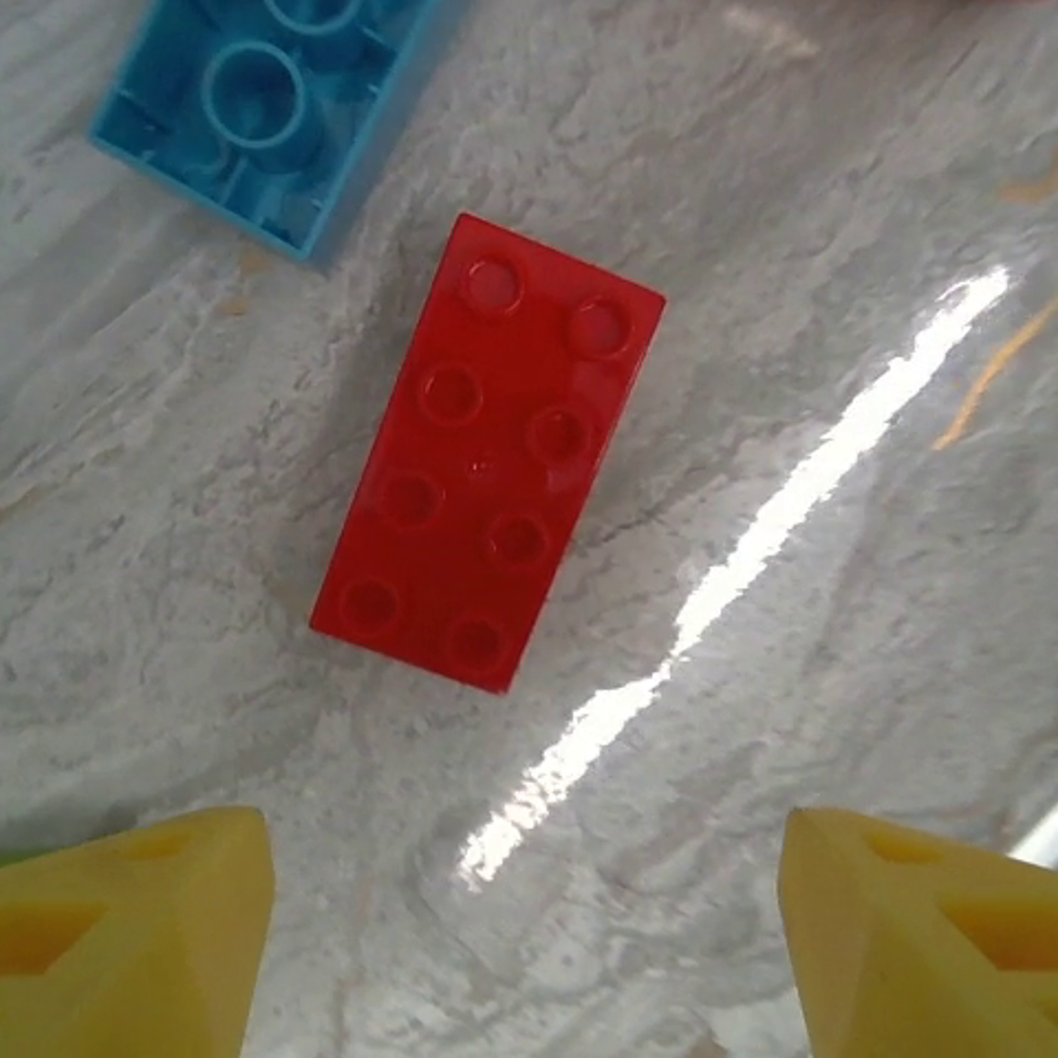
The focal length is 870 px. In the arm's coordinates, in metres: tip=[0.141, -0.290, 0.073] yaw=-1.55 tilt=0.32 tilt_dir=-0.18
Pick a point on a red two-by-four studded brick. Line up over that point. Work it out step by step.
Red two-by-four studded brick: pixel (530, 342)
Where the gripper would land: (504, 687)
Gap right in the picture ~ 0.004 m
Gap up in the picture ~ 0.056 m
Picture right, in the arm's axes = (cos(yaw), sin(yaw)) = (cos(-1.55), sin(-1.55)) = (0.021, -1.000)
Picture up, in the arm's axes = (-sin(yaw), cos(yaw)) = (1.000, 0.021)
Move = gap right * picture right + gap up * picture up = 0.004 * (0.021, -1.000) + 0.056 * (1.000, 0.021) = (0.056, -0.003) m
Target = tip + move = (0.141, -0.290) + (0.056, -0.003) = (0.197, -0.293) m
Distance to move = sqrt(0.056**2 + (-0.003)**2) = 0.056 m
Lined up to begin with (within 0.02 m)? 0.056 >= 0.02, so no
